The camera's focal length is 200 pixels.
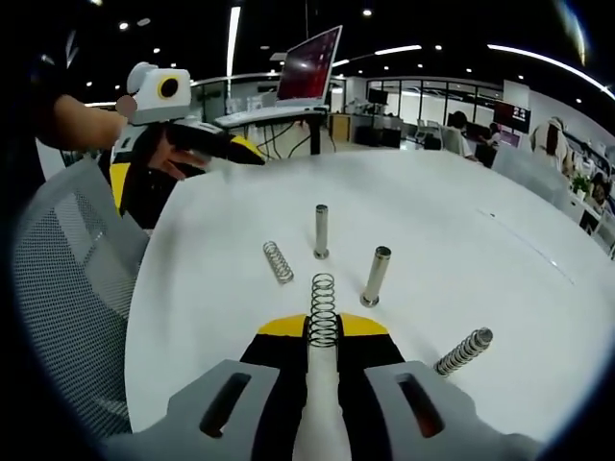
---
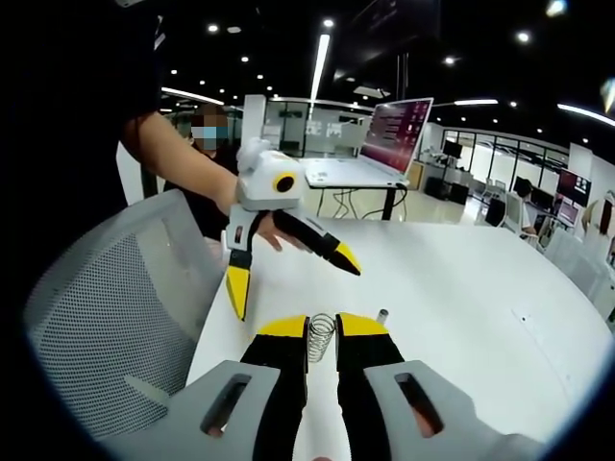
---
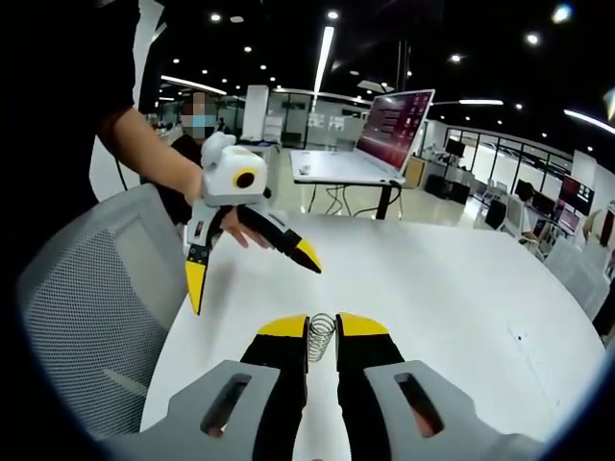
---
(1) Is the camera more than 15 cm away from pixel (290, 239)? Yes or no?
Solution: Yes.
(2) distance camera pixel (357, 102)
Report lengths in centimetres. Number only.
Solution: 500.4
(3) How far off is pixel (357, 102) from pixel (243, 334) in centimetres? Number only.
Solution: 619.5
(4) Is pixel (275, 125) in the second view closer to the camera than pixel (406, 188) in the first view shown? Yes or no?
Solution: No.
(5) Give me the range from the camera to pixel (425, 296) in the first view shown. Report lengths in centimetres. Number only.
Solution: 16.6
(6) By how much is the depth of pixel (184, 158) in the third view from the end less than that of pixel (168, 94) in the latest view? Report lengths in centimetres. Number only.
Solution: 349.8
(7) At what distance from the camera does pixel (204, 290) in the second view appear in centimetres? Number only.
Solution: 27.8
